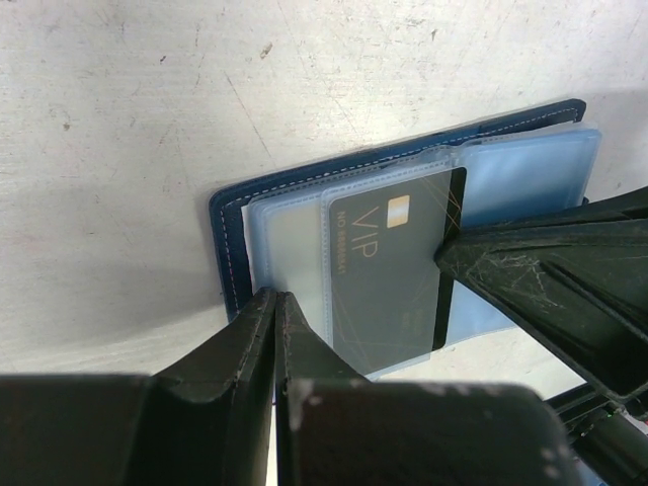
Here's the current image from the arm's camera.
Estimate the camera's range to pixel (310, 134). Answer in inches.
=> ~5.2in.
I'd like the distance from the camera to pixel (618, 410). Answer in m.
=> ~0.463m.
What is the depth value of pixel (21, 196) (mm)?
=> ~101mm.
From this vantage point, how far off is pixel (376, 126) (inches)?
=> ~5.6in.
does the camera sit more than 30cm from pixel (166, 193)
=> No.
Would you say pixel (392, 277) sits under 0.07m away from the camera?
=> No.
